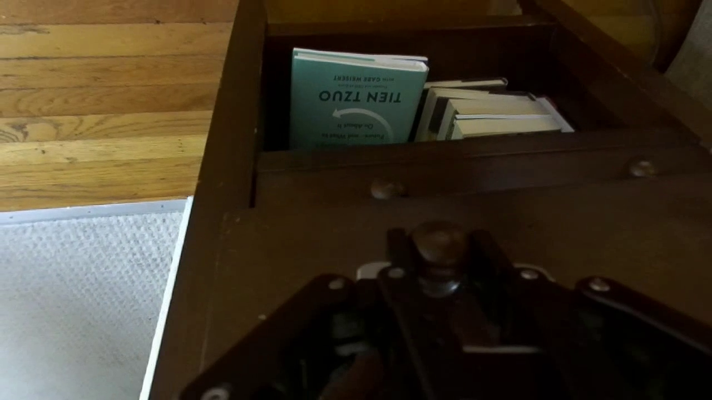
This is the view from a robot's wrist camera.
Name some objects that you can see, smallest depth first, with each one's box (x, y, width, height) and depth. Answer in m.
1. dark wooden drawer cabinet: [150, 0, 562, 399]; 0.208 m
2. teal book: [290, 48, 138, 101]; 0.500 m
3. white textured rug: [0, 209, 182, 191]; 1.063 m

